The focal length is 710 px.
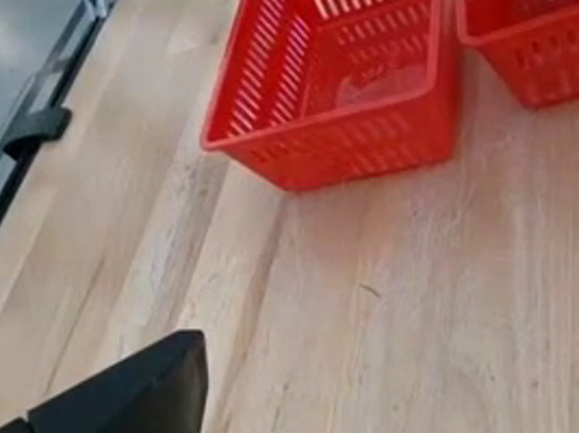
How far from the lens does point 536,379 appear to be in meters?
0.24

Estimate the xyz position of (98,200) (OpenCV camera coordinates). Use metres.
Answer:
(-0.117, -0.010, 0.443)

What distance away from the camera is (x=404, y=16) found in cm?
39.2

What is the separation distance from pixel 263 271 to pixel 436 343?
101 millimetres

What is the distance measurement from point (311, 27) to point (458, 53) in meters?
0.12

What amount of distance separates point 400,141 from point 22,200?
0.960 feet

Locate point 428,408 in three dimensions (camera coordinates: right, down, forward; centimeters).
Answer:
(5.2, 7.1, 25.4)

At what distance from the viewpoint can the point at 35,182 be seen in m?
0.49

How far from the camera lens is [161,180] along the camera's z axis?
0.42 meters

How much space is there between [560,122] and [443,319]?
104 millimetres

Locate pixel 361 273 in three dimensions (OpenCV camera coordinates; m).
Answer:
(0.032, 0.025, 0.306)

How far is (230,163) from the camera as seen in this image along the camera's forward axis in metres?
0.40

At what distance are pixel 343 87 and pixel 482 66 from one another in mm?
79

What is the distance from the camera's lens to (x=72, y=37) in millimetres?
617

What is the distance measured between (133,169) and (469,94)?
21.4cm

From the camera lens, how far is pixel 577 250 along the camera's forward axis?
10.23 inches

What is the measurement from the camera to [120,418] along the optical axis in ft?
0.25

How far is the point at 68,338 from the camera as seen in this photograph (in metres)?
0.38

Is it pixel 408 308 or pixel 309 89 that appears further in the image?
pixel 309 89

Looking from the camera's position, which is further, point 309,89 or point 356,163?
point 309,89

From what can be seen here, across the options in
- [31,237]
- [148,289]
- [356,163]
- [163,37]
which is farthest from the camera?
[163,37]

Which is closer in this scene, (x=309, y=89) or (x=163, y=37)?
(x=309, y=89)

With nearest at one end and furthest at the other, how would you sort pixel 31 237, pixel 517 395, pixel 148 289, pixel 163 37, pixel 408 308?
pixel 517 395 < pixel 408 308 < pixel 148 289 < pixel 31 237 < pixel 163 37
